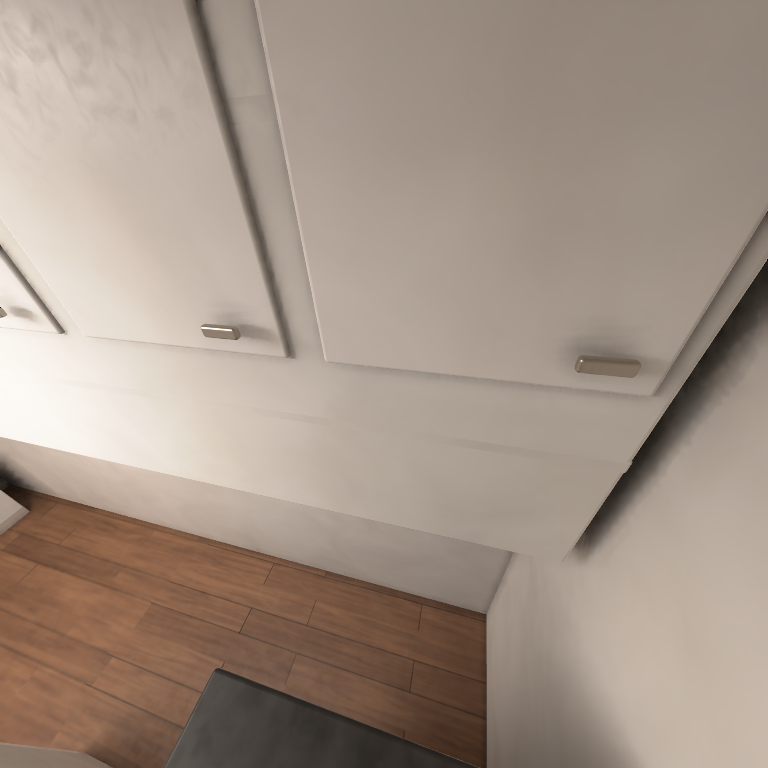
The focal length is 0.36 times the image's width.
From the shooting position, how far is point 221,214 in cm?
37.9

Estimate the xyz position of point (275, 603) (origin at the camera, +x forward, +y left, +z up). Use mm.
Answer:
(1897, 664, -1343)

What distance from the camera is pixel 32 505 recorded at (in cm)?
253.7

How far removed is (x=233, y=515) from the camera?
1.87m

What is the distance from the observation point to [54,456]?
203.5cm

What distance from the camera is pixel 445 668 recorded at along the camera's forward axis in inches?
63.91

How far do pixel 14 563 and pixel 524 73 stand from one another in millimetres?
3638

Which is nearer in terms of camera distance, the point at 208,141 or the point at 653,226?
the point at 653,226

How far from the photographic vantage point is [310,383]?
1.737 ft

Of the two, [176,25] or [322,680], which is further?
[322,680]

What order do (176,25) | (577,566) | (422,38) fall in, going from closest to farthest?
(422,38), (176,25), (577,566)

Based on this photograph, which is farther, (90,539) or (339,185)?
(90,539)

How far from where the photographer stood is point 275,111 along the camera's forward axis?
31.0cm

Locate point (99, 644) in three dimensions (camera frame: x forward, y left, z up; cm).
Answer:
(177.8, 163.2, -149.5)

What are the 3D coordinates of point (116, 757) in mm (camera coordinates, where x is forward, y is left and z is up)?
(1436, 1240, -1731)

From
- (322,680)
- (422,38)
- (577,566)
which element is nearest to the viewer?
(422,38)

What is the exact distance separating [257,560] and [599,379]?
238.2cm

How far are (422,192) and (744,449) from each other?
17.68 inches

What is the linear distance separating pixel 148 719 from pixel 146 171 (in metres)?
2.40

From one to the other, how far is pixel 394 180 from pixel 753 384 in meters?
0.45

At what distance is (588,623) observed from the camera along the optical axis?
636mm

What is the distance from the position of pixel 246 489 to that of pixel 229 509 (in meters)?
1.22

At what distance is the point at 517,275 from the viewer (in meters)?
0.34
